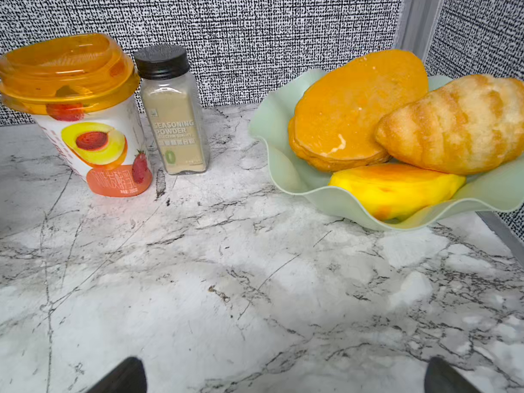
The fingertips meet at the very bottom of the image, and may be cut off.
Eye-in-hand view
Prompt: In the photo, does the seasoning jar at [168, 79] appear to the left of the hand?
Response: Yes

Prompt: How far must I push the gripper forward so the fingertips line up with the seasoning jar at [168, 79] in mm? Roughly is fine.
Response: 203

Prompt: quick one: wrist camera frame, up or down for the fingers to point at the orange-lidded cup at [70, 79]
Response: up

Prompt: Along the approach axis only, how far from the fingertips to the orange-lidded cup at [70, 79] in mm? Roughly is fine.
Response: 162

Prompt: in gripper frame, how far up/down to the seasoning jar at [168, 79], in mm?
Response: up: 73

